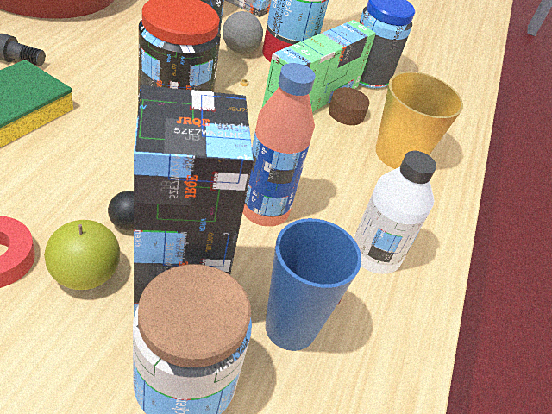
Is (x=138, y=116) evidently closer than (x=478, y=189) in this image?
Yes

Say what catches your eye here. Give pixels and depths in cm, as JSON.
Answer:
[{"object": "box", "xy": [327, 59], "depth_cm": 67.7}, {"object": "ball", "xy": [122, 210], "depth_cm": 51.9}, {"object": "jar", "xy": [178, 45], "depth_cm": 55.4}, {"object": "cup", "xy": [314, 262], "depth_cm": 47.5}]

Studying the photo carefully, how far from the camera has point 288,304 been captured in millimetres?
432

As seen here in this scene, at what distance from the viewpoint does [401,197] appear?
0.497m

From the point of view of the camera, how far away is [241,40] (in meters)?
0.762

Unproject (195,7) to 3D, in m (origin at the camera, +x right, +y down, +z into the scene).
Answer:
(-0.083, -0.206, 0.581)

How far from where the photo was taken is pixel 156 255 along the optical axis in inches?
15.84

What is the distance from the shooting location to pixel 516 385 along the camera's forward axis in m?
1.286

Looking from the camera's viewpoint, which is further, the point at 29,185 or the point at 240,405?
the point at 29,185

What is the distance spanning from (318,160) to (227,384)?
339 mm

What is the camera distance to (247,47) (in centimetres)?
77.2

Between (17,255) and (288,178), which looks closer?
(17,255)

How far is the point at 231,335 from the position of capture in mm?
364

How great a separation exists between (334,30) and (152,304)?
47.9 centimetres

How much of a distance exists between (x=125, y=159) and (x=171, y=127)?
27.7cm

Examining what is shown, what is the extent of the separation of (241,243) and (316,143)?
0.194 m

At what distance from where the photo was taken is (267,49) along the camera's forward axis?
792 millimetres

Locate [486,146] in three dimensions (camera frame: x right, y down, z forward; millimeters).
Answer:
(289, -84, 755)
